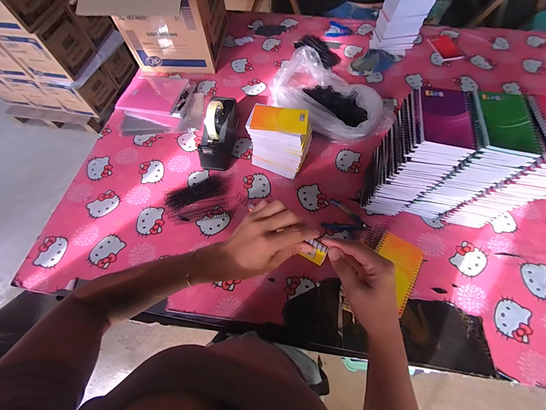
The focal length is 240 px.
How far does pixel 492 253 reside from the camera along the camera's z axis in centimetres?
59.6

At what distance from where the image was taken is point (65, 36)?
161.3cm

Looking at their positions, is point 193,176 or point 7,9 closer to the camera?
point 193,176

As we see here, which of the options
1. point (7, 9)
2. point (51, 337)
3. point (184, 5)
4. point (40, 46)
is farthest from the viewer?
point (40, 46)

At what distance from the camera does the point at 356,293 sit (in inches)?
11.35

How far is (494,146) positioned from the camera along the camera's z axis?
0.381 metres

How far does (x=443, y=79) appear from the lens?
0.868 metres

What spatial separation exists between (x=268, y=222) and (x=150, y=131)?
0.681m

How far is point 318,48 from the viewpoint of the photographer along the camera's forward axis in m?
0.939

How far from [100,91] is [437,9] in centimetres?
271.6

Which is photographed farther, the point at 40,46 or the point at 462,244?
the point at 40,46

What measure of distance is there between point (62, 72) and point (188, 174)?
1.749m

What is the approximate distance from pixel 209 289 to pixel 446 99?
61.8cm

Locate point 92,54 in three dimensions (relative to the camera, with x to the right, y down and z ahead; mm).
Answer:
(-1338, -1116, 1794)

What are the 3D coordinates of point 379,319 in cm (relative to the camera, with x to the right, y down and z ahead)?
(12.4, 13.2, 28.1)

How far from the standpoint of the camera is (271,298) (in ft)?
1.831

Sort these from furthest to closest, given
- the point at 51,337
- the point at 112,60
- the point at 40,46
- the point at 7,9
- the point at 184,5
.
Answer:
the point at 112,60
the point at 40,46
the point at 7,9
the point at 184,5
the point at 51,337

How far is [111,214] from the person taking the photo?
0.665m

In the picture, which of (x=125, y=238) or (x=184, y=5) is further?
(x=184, y=5)

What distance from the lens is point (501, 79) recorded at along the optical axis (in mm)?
865

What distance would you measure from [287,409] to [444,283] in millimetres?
487

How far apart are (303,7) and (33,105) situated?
2335 millimetres

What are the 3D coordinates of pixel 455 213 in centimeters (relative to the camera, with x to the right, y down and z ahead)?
(44.7, 2.2, 59.2)
